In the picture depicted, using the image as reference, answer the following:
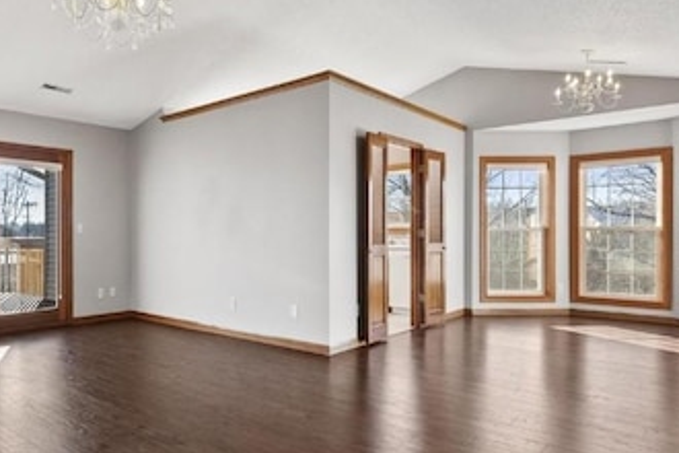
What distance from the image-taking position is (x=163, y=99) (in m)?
6.14

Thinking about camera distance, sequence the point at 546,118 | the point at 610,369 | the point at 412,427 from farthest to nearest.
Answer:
the point at 546,118 > the point at 610,369 > the point at 412,427

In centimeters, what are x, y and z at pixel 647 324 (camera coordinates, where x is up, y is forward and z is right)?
(-119, 750, 351)

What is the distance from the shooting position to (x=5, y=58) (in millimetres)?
4437

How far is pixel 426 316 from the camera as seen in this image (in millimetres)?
6864

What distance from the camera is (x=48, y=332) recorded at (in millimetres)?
5507

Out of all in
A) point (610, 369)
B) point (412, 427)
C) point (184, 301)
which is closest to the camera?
point (412, 427)

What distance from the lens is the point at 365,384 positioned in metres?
4.12

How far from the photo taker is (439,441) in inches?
120

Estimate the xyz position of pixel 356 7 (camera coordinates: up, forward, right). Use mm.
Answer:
(1895, 4907, 87)

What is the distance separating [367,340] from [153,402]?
8.40 feet

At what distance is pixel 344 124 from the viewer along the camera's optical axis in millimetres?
5362

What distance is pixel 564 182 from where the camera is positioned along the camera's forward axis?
8101mm

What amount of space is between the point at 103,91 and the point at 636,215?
6656 mm

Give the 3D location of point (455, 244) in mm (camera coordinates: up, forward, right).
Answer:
(-238, 7630, 1398)

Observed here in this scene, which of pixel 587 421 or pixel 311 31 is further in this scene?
pixel 311 31

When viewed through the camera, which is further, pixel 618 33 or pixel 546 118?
pixel 546 118

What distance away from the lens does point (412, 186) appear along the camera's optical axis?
22.0ft

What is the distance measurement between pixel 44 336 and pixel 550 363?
16.1 feet

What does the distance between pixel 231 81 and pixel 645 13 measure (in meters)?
3.61

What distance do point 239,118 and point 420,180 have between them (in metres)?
2.28

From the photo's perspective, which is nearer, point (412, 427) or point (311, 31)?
point (412, 427)

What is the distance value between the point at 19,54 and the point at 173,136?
2146 millimetres
